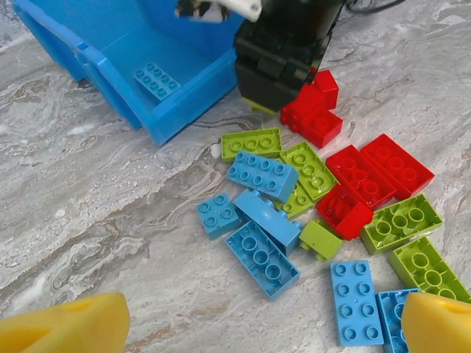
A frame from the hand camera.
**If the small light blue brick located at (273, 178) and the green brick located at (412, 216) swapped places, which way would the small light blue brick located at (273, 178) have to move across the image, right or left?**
right

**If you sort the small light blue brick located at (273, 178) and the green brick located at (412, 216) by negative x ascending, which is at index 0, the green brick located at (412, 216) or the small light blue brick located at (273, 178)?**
the green brick

